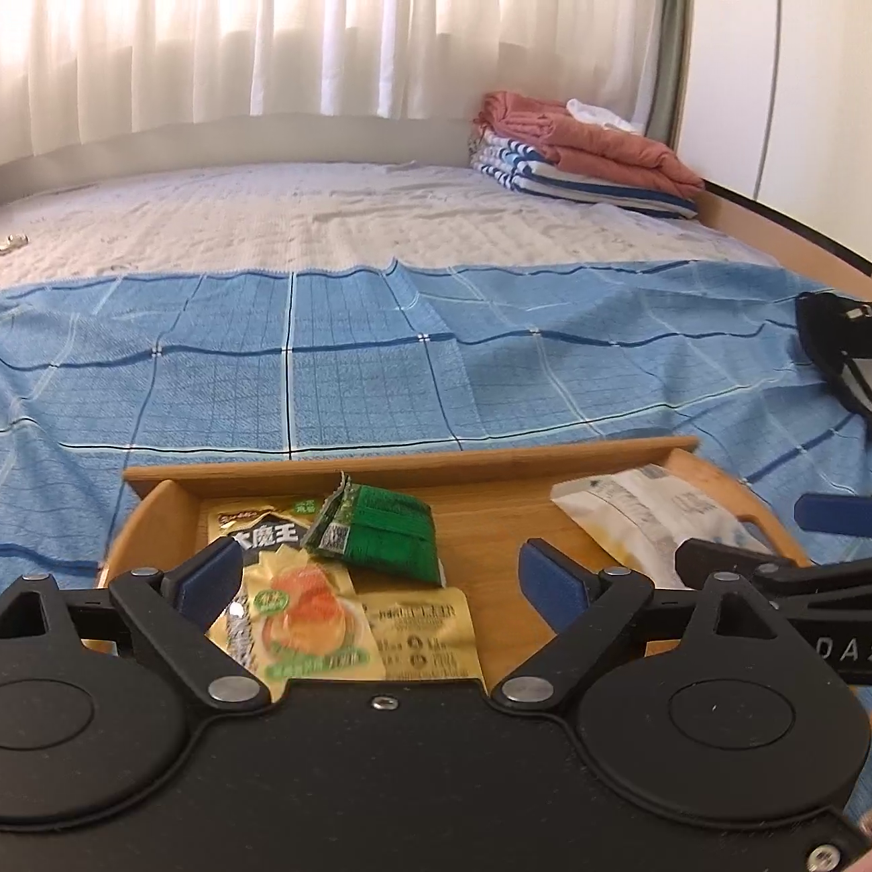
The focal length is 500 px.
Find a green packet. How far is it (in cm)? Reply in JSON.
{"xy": [373, 528], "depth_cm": 22.8}
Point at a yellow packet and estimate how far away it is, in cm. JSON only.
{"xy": [422, 631], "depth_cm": 20.5}
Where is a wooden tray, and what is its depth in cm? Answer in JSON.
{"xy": [489, 501], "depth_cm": 27.4}
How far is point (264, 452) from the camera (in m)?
0.305
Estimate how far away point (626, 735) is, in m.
0.047
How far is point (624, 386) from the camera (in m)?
0.396
